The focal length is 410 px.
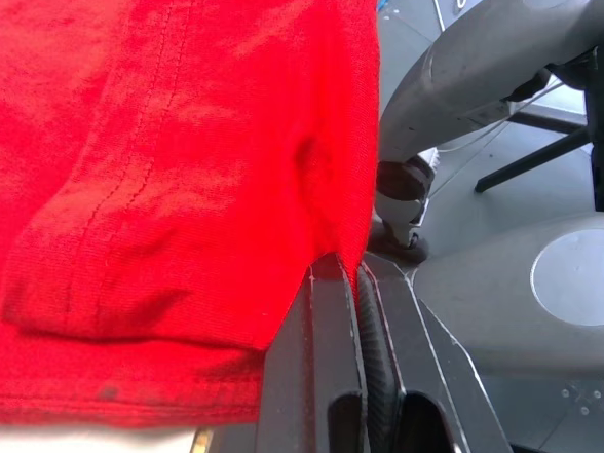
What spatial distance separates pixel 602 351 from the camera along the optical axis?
0.207 meters

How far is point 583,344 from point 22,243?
10.01 inches

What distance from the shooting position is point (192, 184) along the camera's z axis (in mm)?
113

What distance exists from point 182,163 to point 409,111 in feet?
1.161

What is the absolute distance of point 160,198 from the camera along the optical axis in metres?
0.108

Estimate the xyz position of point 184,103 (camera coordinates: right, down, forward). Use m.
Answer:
(-0.037, -0.038, 0.126)

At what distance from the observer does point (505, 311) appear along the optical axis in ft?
0.795

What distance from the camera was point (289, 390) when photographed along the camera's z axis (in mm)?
60

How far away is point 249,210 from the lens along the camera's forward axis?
11.0 centimetres

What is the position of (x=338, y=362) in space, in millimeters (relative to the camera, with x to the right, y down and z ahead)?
(6, 21, 62)

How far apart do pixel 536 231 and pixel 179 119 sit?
0.221 metres

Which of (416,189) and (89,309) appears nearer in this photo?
(89,309)

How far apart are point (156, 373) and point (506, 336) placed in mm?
221

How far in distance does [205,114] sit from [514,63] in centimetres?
28.9

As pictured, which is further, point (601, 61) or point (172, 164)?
point (601, 61)

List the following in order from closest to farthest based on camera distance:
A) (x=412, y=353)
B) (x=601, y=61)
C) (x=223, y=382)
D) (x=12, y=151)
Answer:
(x=412, y=353), (x=223, y=382), (x=12, y=151), (x=601, y=61)

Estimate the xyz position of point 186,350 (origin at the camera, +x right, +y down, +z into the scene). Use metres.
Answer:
(-0.027, 0.029, 0.094)

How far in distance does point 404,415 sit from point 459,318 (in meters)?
0.227

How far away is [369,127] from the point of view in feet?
0.306

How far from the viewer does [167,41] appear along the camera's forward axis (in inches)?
5.39

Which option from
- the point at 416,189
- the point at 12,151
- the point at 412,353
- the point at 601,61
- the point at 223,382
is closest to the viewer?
the point at 412,353

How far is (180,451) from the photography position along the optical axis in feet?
0.281

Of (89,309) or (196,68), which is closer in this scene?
(89,309)
